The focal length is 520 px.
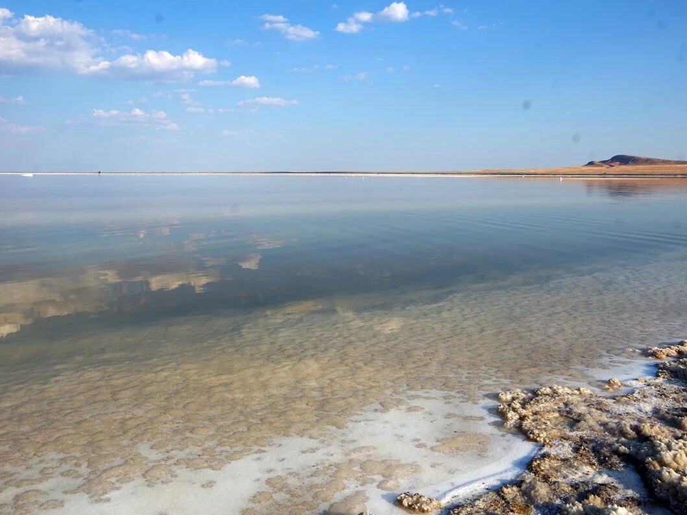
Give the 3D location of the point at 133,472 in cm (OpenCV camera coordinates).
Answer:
(-227, 233, 557)

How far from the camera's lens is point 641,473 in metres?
5.39

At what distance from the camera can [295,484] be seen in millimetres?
5400

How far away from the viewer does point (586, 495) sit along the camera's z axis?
5.01m

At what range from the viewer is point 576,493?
5081 mm

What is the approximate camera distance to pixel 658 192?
5731 cm

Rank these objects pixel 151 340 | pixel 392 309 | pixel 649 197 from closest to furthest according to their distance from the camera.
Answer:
pixel 151 340 < pixel 392 309 < pixel 649 197

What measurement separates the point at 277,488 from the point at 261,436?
1111 mm

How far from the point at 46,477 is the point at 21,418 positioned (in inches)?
66.6

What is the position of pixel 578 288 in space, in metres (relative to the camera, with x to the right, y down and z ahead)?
(6.28, 0.84, 14.15)

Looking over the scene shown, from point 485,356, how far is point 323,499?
192 inches

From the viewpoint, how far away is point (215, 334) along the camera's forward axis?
10.2 m

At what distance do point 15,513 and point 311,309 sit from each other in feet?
24.9

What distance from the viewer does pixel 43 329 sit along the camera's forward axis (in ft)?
33.6

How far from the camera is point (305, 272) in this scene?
622 inches

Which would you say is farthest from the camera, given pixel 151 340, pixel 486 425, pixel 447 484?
pixel 151 340

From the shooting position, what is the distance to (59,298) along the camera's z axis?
1231 cm

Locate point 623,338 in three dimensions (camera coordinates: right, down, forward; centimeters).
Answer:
(533, 154, 1013)

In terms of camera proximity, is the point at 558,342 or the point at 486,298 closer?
the point at 558,342

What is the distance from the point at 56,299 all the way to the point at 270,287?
16.9 feet

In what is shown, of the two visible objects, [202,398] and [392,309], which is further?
[392,309]

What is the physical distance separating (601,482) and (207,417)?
4653mm

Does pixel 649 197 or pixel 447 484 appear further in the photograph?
pixel 649 197
